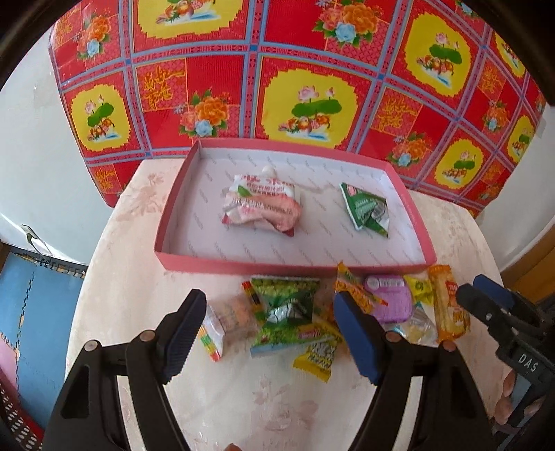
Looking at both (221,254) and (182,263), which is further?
(221,254)

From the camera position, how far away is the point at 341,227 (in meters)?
0.23

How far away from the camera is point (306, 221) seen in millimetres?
222

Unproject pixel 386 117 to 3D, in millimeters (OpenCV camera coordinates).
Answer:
(152, -154, 211)

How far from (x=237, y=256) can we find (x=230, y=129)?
0.529 feet

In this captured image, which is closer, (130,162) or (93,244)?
(130,162)

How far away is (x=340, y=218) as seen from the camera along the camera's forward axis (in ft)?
0.76

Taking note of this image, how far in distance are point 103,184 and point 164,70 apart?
23.8 centimetres

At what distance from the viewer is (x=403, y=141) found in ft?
0.78

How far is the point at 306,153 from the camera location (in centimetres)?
26.6

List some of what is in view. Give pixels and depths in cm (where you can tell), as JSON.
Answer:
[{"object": "pink-rimmed tray", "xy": [291, 268], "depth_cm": 16.0}, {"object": "purple tin", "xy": [390, 302]}, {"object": "green bag", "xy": [284, 314], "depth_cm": 13.1}, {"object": "blue mat", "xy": [42, 305]}, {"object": "clear biscuit pack", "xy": [227, 317]}, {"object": "green packet", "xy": [364, 210], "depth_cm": 20.8}]

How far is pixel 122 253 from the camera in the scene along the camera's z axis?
0.567ft

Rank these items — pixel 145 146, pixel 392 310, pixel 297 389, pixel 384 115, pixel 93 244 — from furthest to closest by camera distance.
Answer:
pixel 93 244 → pixel 145 146 → pixel 384 115 → pixel 392 310 → pixel 297 389

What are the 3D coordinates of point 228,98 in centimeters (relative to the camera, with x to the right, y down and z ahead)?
(-4.6, -15.9, 20.4)

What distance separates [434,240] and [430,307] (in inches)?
4.30

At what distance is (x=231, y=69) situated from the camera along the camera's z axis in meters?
0.17

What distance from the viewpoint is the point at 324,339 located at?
132mm

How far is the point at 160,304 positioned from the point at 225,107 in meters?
0.22
